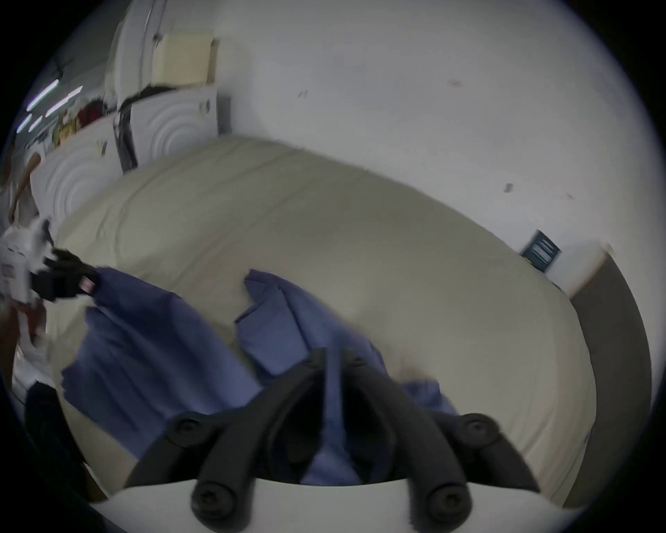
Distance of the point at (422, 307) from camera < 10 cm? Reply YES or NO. NO
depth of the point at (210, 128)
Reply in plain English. Approximately 88 cm.
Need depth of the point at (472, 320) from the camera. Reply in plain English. It's 30 cm away.
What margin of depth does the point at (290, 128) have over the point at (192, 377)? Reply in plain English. Around 69 cm deeper.
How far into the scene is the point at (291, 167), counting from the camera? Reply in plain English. 60 cm, roughly.
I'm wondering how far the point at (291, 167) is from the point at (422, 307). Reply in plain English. approx 58 cm
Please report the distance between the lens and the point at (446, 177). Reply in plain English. The camera is 65 cm from the point at (446, 177).
